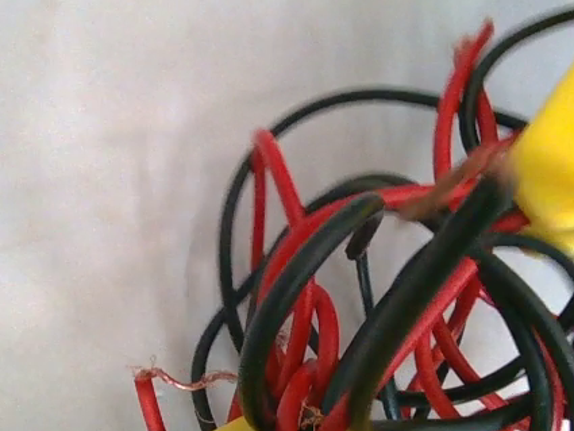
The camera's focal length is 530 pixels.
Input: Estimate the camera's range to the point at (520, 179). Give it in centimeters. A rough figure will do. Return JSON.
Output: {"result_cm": 9}
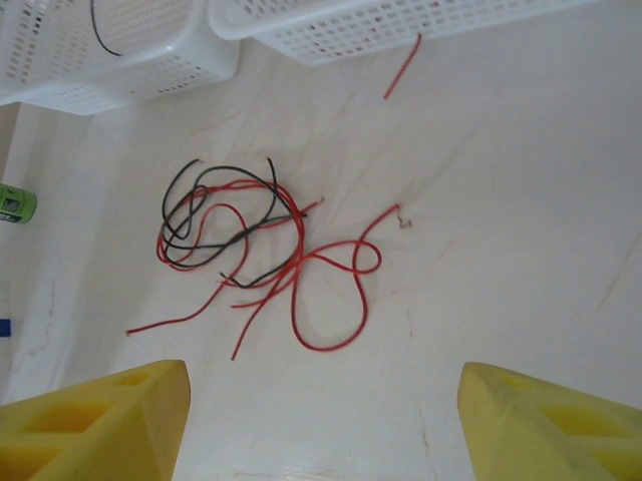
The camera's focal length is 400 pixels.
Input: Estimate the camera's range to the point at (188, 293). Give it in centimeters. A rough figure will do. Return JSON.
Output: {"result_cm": 41}
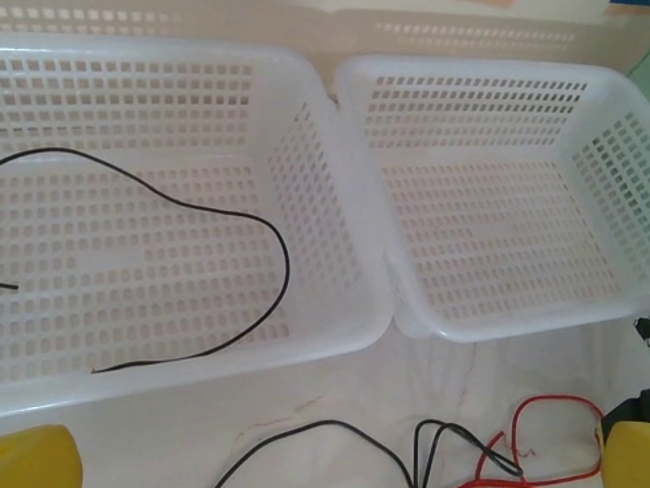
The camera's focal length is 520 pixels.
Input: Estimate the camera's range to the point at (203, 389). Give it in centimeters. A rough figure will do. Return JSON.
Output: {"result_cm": 38}
